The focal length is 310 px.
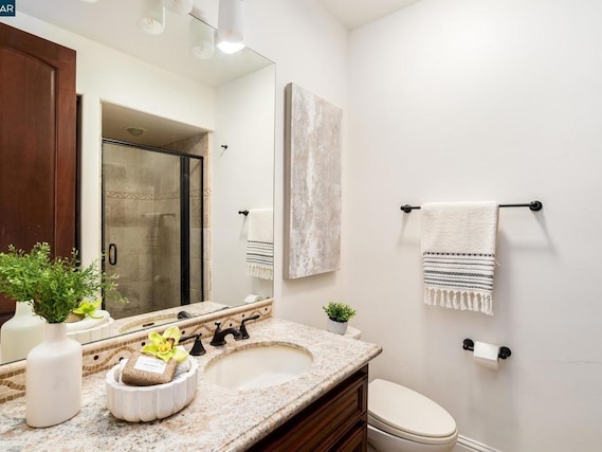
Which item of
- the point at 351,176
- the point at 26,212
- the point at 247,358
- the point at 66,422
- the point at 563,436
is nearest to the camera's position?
the point at 66,422

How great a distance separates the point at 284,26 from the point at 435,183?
1.16 meters

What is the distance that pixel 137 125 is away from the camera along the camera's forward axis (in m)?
1.06

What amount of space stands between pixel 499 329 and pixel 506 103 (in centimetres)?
111

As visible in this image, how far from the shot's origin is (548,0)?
1.48 meters

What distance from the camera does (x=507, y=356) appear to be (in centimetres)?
155

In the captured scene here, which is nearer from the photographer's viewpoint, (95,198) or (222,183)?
(95,198)

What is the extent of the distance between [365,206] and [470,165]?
2.02ft

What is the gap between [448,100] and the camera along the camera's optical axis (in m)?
1.74

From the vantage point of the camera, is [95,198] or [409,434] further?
[409,434]

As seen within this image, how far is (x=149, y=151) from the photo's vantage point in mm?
1089

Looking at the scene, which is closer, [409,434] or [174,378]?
[174,378]

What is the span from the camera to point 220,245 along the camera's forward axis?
1389 mm

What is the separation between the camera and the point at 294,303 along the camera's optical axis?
1.70 m

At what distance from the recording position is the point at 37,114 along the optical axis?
83 centimetres

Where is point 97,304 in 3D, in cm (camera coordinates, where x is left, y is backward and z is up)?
(64, -96, -25)

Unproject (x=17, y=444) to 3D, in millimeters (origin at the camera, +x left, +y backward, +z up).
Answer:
(576, -609, -442)

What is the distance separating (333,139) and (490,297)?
3.86 ft

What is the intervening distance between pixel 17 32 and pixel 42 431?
992 mm

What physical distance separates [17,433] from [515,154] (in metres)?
2.03

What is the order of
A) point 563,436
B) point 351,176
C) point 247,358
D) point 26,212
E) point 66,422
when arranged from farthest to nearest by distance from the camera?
1. point 351,176
2. point 563,436
3. point 247,358
4. point 26,212
5. point 66,422

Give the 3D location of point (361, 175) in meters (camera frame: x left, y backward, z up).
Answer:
(-0.39, -2.04, 0.33)

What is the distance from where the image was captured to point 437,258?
1645mm
